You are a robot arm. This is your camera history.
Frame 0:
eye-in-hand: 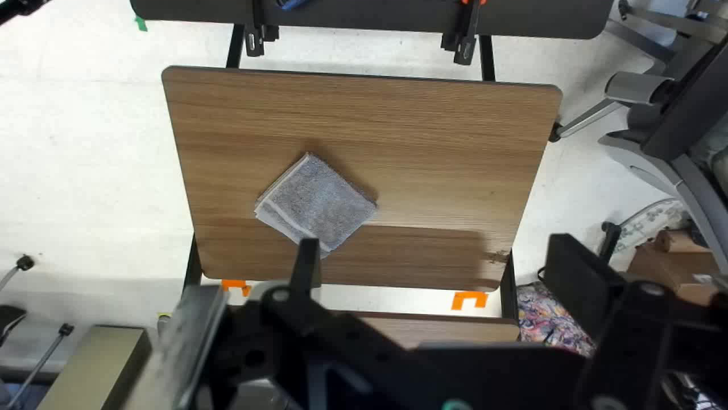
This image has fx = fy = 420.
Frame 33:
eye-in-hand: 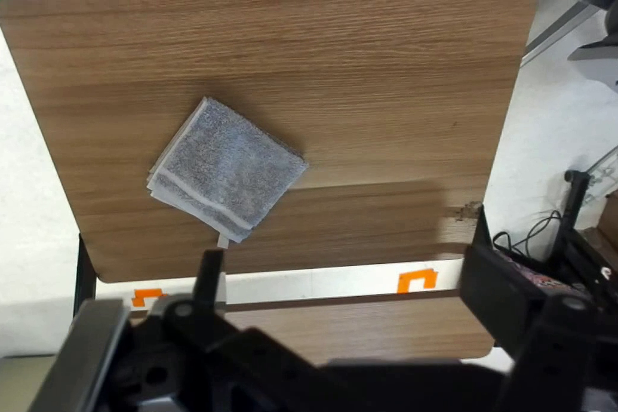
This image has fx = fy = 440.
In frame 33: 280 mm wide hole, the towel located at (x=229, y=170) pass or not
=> yep
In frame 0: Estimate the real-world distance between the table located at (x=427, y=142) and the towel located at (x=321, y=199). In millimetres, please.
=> 205 mm
